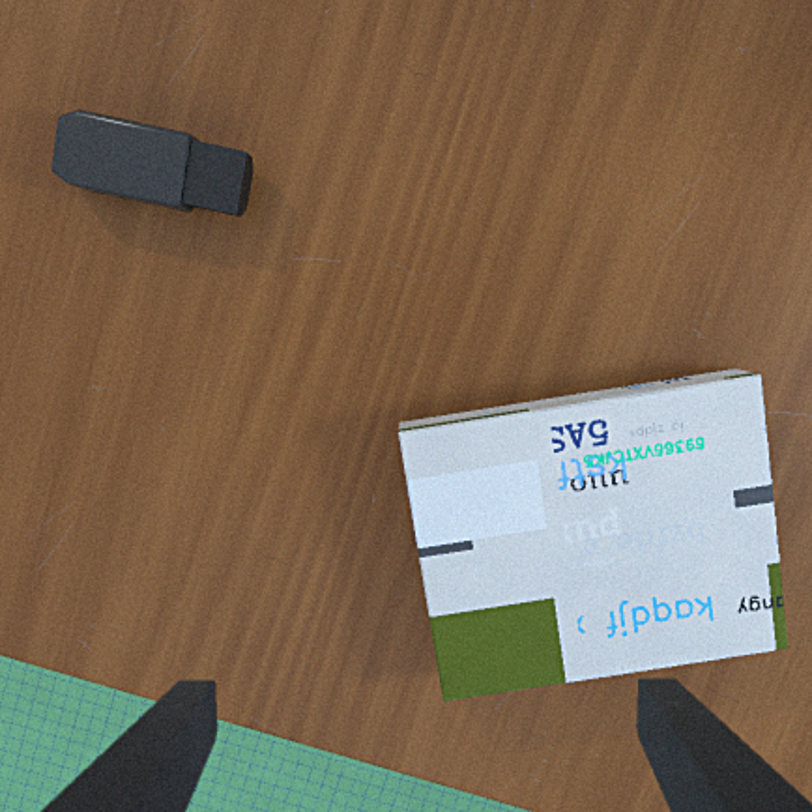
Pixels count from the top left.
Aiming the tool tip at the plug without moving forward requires 8.1 cm to the left and 10.1 cm up.
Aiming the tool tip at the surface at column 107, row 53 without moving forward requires 9.8 cm to the left and 13.7 cm up.
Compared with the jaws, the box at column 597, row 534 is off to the right.
